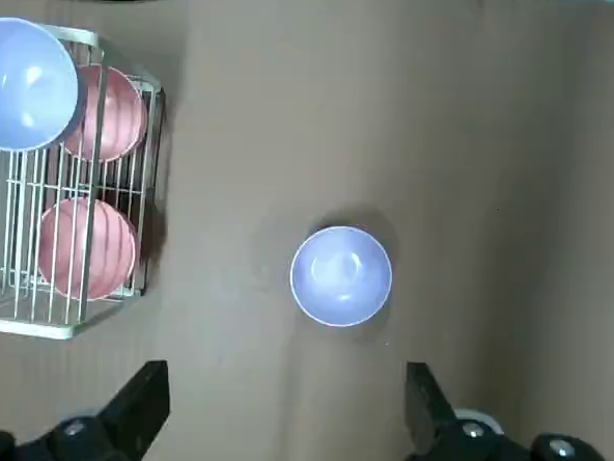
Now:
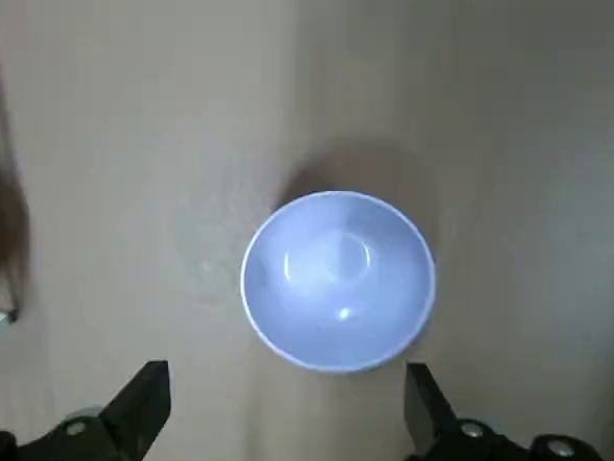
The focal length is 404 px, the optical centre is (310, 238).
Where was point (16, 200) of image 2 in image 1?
[162, 222]
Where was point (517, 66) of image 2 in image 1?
[438, 172]
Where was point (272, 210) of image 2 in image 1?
[307, 237]
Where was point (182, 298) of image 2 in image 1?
[248, 286]
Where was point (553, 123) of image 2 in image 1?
[458, 201]
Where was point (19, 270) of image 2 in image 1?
[152, 261]
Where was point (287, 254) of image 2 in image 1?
[314, 263]
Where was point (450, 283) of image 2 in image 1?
[405, 287]
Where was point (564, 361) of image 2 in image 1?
[472, 340]
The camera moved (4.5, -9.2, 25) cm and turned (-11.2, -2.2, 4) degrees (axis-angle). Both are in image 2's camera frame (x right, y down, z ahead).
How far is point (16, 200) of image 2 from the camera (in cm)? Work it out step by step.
In image 1: (162, 222)
Lens distortion: small
With the camera's turn undone = (162, 222) rotated by (11.2, 2.2, -4) degrees = (172, 152)
Disparity in x = 172 − 16 = 156 px
Pixels from centre = 172 − 310 = -138 px
Depth = (focal length × move right − pixels from centre × move ahead) ÷ disparity = (404 × 4.5 − (-138) × 25) ÷ 156 = (1818 − (-3450)) ÷ 156 = 5268 ÷ 156 = 33.8 cm
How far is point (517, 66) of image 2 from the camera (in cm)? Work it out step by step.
In image 1: (438, 172)
Lens distortion: small
With the camera's turn undone = (438, 172) rotated by (11.2, 2.2, -4) degrees = (455, 75)
Disparity in x = 455 − 517 = -62 px
Pixels from centre = 455 − 310 = 145 px
Depth = (focal length × move right − pixels from centre × move ahead) ÷ disparity = (404 × 4.5 − 145 × 25) ÷ (-62) = (1818 − 3625) ÷ (-62) = -1807 ÷ (-62) = 29.1 cm
